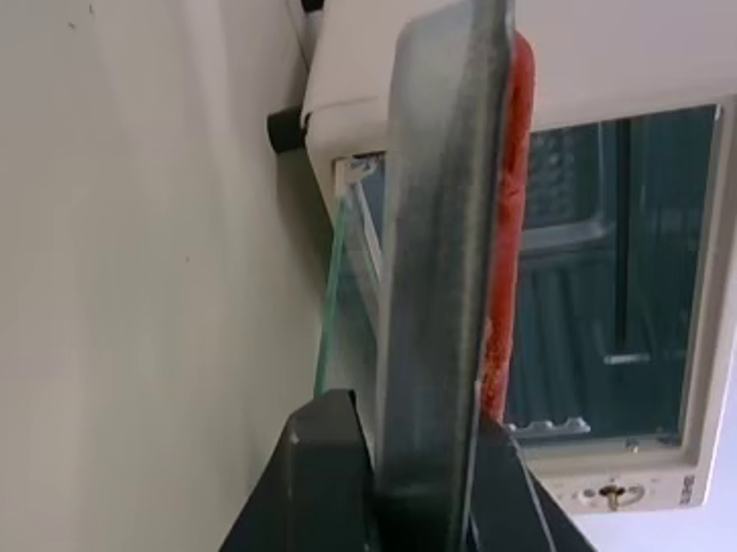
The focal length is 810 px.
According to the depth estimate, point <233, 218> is 236 millimeters from the camera.
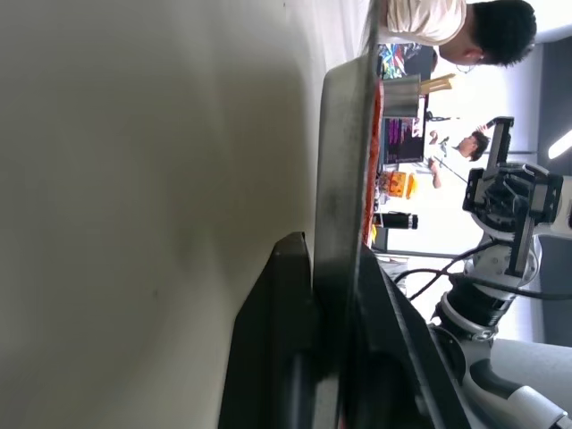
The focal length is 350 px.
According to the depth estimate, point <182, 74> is 86 millimeters from the camera.
